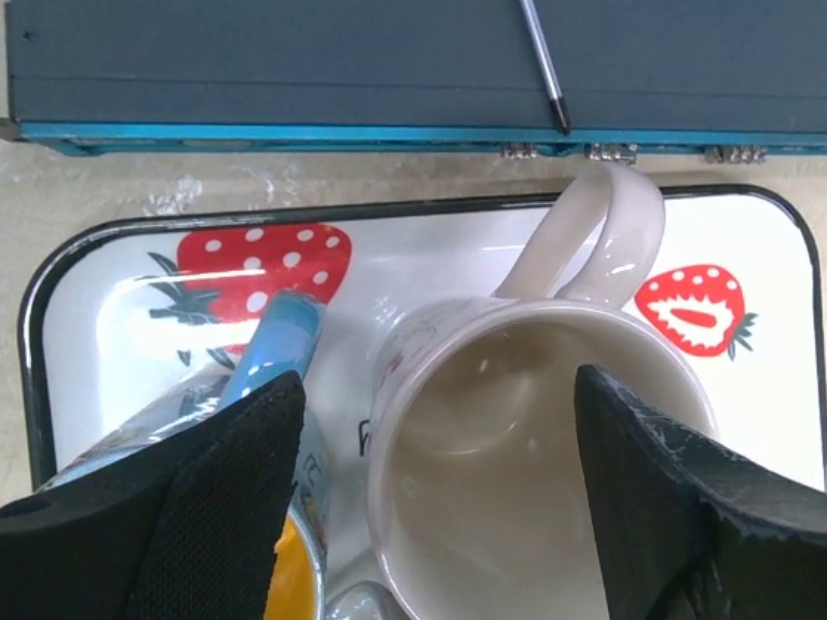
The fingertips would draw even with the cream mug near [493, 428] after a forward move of 5.5 centimeters.
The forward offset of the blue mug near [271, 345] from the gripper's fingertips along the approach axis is 2.6 centimeters.
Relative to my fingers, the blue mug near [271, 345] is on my left.
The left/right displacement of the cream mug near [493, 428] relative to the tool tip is 1.5 centimeters right.
